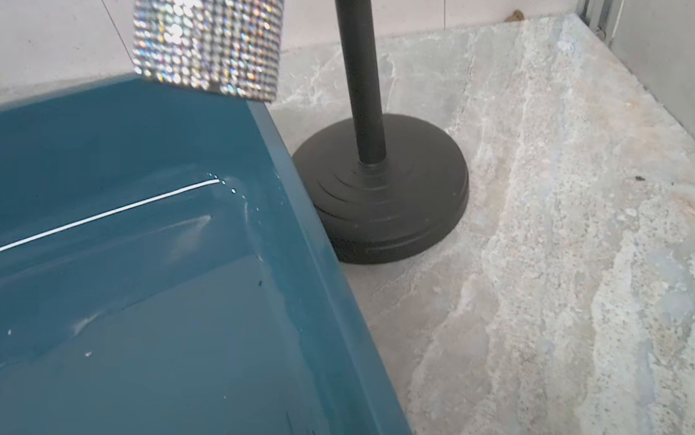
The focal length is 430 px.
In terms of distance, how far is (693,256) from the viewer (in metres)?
0.204

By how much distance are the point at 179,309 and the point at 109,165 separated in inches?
3.62

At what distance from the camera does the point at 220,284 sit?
242 mm

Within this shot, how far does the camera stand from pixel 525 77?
33.5 cm

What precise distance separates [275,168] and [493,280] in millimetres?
120

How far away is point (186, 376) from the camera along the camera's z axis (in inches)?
8.25

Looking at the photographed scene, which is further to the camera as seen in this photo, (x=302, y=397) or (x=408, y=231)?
(x=408, y=231)

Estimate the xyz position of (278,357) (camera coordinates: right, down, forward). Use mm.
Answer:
(-31, 62, 206)

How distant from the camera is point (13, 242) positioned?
27.2 centimetres

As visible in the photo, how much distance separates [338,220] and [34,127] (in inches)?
6.48

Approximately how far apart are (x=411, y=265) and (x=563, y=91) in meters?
0.196

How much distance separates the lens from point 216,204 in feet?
0.922

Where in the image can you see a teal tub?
[345, 358]

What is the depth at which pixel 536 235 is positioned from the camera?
0.230 m

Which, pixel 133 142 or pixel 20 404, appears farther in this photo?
pixel 133 142

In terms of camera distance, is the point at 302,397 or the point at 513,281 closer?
the point at 302,397

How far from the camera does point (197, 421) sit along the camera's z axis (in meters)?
0.194

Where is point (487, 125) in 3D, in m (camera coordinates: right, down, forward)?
(0.102, -0.061, 0.302)
